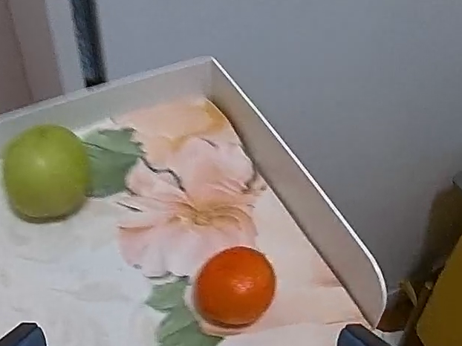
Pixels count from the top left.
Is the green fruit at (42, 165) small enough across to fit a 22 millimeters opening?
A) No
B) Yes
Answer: A
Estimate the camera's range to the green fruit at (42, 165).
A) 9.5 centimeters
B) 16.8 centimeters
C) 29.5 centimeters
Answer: C
